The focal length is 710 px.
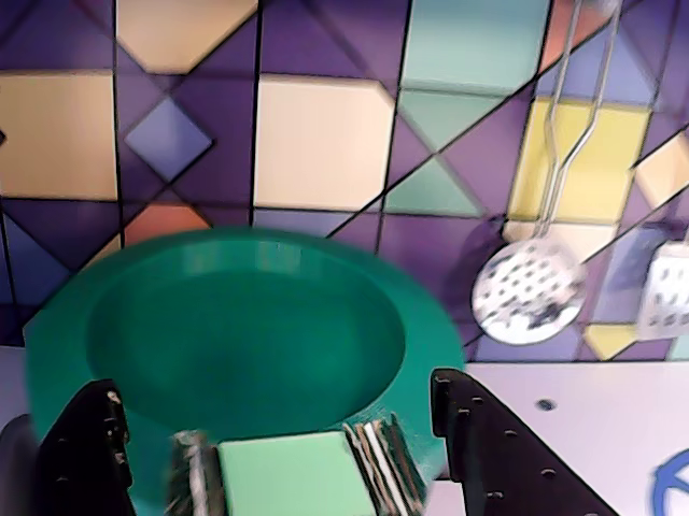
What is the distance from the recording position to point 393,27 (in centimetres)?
29.4

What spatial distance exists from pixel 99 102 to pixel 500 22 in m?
0.17

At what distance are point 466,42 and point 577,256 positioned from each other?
0.424ft

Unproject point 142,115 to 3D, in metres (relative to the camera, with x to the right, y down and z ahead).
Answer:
(-0.098, -0.060, 0.299)

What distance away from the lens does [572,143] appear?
33.1cm

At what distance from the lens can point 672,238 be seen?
36.6 centimetres

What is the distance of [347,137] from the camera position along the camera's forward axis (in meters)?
0.32

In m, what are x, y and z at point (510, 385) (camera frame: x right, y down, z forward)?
(0.077, 0.071, 0.382)

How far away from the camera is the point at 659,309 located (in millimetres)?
374

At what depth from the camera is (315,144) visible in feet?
1.04

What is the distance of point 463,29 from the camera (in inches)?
11.76

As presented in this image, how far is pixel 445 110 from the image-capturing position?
315 mm

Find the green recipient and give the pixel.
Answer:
[248,324]

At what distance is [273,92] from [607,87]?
15.2cm

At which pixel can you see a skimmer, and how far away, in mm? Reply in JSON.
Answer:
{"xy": [530, 290], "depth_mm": 350}

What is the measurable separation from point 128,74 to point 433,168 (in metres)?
0.14
